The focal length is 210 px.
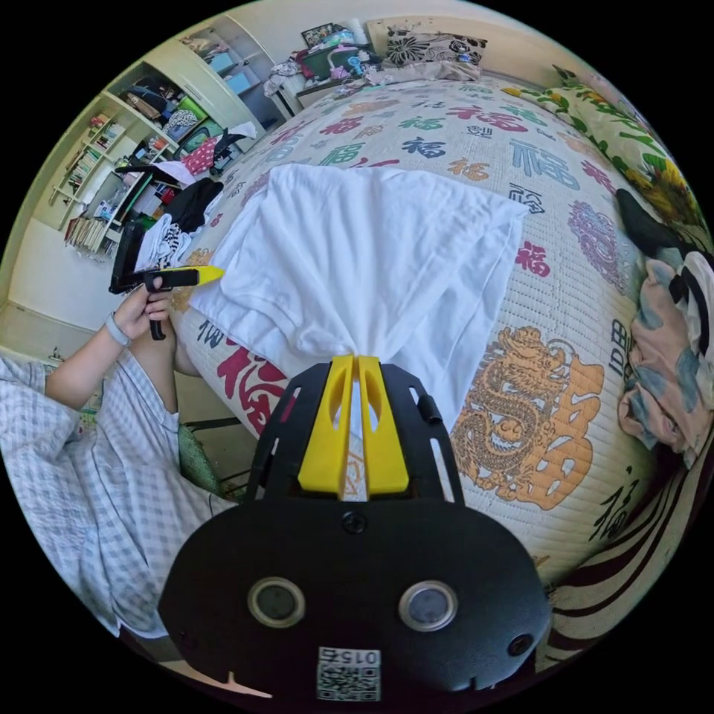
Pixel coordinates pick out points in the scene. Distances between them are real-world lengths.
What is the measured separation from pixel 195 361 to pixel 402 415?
0.363 meters

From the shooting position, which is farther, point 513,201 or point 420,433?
point 513,201

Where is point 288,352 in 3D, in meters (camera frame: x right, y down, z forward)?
(-0.071, -0.011, 0.206)

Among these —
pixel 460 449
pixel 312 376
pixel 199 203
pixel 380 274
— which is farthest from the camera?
pixel 199 203

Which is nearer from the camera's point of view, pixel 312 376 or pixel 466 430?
pixel 312 376

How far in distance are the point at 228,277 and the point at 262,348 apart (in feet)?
0.454

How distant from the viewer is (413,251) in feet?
0.583

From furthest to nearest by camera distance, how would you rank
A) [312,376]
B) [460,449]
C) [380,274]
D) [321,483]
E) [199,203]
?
[199,203]
[380,274]
[460,449]
[312,376]
[321,483]

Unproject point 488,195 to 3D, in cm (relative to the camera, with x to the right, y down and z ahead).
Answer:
(14.8, -19.0, 16.4)

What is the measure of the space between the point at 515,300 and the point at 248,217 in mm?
418

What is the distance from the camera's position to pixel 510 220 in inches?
6.19

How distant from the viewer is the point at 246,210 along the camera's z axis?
300mm

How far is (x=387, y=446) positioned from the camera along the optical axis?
6.9 centimetres

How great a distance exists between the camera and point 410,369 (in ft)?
0.548

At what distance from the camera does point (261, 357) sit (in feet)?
0.731

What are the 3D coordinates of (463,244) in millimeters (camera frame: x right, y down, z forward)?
(101, -113, 167)

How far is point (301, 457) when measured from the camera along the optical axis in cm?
6.5

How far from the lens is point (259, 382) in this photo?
0.731ft

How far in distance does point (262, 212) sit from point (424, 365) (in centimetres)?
33.1

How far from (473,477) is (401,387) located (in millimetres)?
119

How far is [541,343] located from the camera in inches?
5.38
